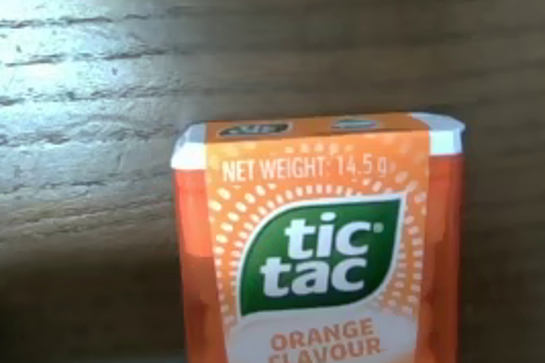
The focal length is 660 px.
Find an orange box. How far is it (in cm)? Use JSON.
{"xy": [315, 196], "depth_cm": 8.4}
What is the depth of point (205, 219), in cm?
8.4
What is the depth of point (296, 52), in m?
0.099
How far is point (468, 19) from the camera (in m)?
0.101
